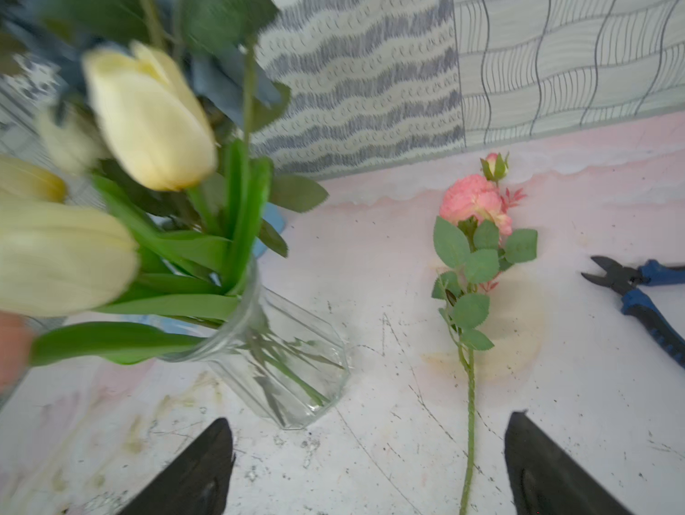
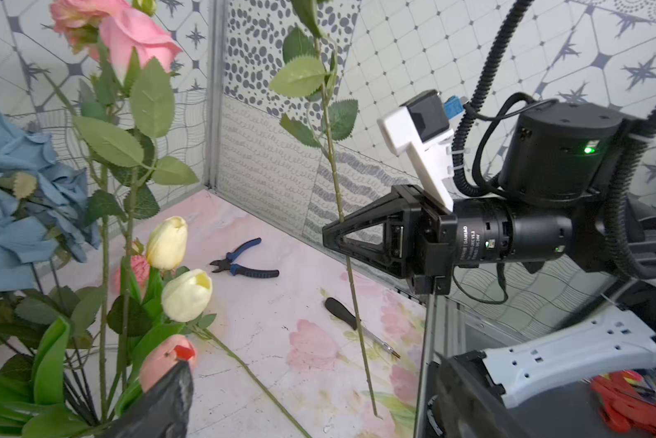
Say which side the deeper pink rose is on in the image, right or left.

left

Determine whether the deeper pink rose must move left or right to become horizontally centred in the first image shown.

left

